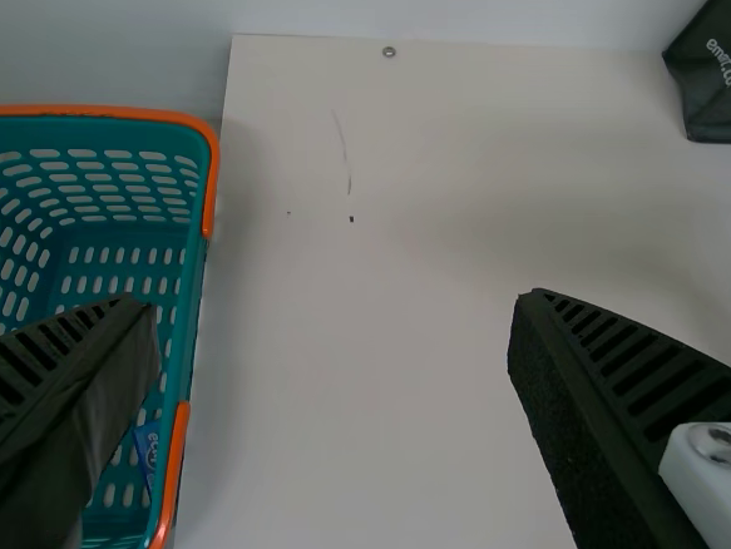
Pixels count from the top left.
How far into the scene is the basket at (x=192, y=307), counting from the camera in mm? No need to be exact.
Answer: 362
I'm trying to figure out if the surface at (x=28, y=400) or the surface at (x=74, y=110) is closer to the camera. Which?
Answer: surface at (x=28, y=400)
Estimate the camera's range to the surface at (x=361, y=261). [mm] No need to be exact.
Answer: 436
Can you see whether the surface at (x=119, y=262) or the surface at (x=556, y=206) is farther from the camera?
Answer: surface at (x=119, y=262)
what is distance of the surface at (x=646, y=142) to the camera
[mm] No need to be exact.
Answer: 501
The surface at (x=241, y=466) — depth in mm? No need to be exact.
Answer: 372
